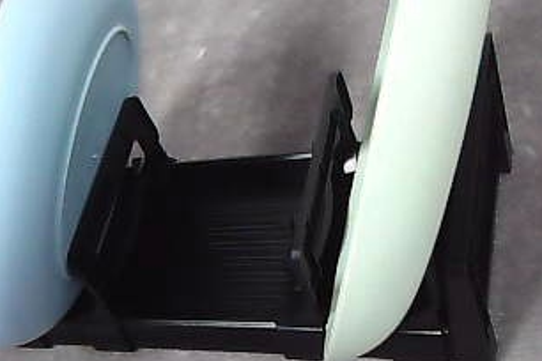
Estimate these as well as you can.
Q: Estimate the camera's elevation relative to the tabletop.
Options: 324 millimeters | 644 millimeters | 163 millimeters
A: 324 millimeters
